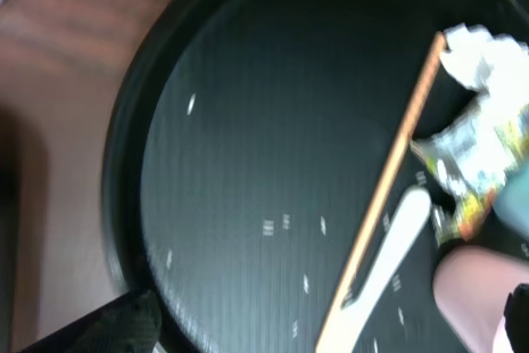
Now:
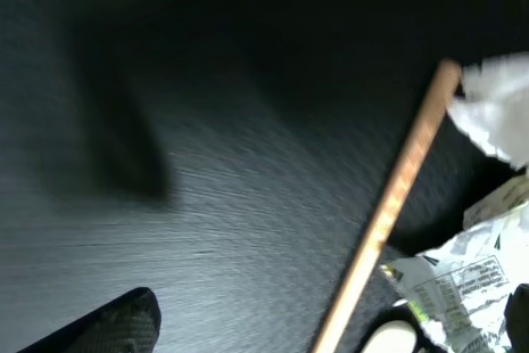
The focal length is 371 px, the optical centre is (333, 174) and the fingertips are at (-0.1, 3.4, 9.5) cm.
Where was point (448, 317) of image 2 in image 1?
[448, 169]
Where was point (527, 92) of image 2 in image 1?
[479, 46]
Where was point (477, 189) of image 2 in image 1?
[459, 107]
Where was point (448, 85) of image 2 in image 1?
[440, 46]
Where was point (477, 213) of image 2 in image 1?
[461, 119]
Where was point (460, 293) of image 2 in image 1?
[454, 157]
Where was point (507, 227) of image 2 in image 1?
[477, 119]
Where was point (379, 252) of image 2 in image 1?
[408, 138]
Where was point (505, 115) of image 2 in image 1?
[470, 60]
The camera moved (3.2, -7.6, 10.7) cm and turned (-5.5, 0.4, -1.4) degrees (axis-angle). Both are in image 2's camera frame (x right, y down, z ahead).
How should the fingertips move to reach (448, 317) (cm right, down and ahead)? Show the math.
In image 1: (448, 169)
Lens distortion: small
Without the rotation = (448, 169) rotated by (5.5, -0.4, 1.4) degrees = (446, 136)
Shift in y = 136 − 317 = -181 px
Pixels from centre = 136 − 174 = -38 px
Depth = (focal length × move down − pixels from centre × move ahead) / shift = (371 × (-7.6) − (-38) × 10.7) / (-181) = (-2819.6 − (-406.6)) / (-181) = -2413 / (-181) = 13.3 cm
Right of the camera = (x − centre x) × depth / focal length = (448 − 333) × 13.3 / 371 = 4.1 cm
Down from the camera = (y − centre y) × depth / focal length = (317 − 174) × 13.3 / 371 = 5.1 cm
Offset = (right, down, depth) − fingertips = (4.1, 5.1, 13.3) − (-0.1, 3.4, 9.5) = (4.2, 1.7, 3.8) cm
Is that point where the fingertips would close? no
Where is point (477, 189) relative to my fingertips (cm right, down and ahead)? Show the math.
In image 1: (459, 107)
Lens distortion: small
Without the rotation = (459, 107) rotated by (5.5, -0.4, 1.4) degrees = (461, 73)
Shift in y = 73 − 189 = -116 px
Pixels from centre = 73 − 174 = -101 px
Depth = (focal length × move down − pixels from centre × move ahead) / shift = (371 × (-7.6) − (-101) × 10.7) / (-116) = (-2819.6 − (-1080.7)) / (-116) = -1738.9 / (-116) = 15.0 cm
Right of the camera = (x − centre x) × depth / focal length = (477 − 333) × 15.0 / 371 = 5.8 cm
Down from the camera = (y − centre y) × depth / focal length = (189 − 174) × 15.0 / 371 = 0.6 cm
Offset = (right, down, depth) − fingertips = (5.8, 0.6, 15.0) − (-0.1, 3.4, 9.5) = (5.9, -2.8, 5.5) cm
Is that point where the fingertips would close? no
